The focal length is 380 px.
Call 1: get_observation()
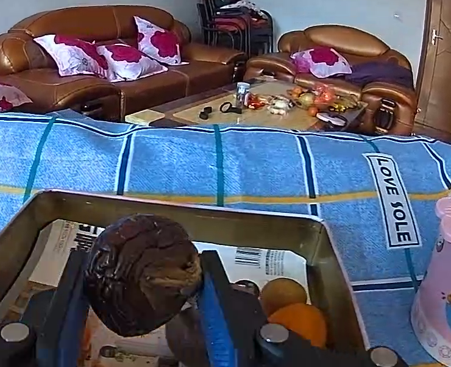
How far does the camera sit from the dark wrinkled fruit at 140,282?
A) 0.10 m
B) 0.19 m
A
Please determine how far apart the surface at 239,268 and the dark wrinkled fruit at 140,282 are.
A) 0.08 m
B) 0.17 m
B
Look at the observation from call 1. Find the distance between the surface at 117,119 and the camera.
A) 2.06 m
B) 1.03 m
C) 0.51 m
A
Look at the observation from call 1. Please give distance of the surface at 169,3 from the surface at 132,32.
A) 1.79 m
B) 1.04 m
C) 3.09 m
B
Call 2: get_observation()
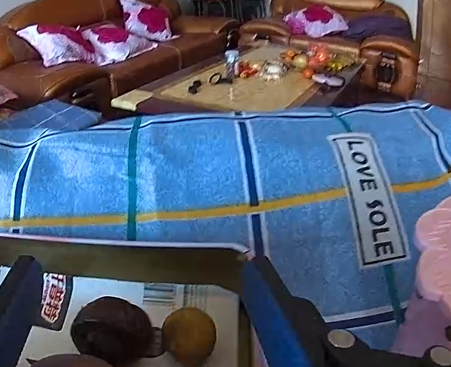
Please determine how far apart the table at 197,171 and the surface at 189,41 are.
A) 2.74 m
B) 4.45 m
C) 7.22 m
A
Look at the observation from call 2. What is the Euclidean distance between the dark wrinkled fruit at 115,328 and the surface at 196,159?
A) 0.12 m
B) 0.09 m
A
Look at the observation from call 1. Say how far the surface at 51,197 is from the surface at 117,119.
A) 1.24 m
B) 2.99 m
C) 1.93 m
C
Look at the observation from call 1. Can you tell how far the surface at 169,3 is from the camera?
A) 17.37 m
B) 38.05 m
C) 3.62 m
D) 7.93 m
C
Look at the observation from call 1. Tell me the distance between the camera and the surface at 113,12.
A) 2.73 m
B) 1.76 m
A
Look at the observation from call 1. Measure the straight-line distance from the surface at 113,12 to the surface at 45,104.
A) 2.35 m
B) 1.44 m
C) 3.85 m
B
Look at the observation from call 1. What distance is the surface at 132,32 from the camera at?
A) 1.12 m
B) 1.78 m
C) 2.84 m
C
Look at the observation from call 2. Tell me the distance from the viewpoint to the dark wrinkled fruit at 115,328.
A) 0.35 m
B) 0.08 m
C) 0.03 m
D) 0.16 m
D
